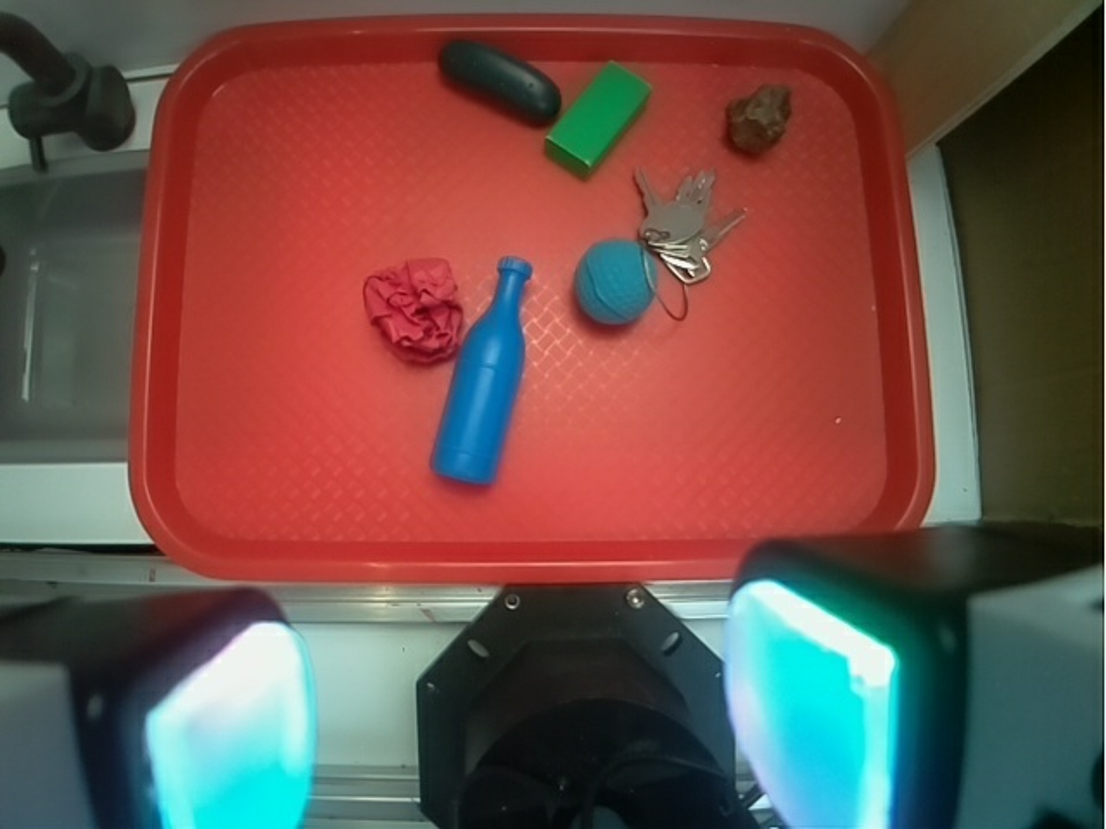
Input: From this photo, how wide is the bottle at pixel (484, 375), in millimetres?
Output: 32 mm
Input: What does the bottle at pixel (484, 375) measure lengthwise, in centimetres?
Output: 11.2 cm
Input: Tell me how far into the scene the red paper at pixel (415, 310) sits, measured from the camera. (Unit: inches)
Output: 10.6 in
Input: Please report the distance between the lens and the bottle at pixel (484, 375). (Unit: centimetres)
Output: 27.2 cm
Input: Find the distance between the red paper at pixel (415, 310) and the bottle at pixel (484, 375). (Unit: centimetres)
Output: 4.5 cm
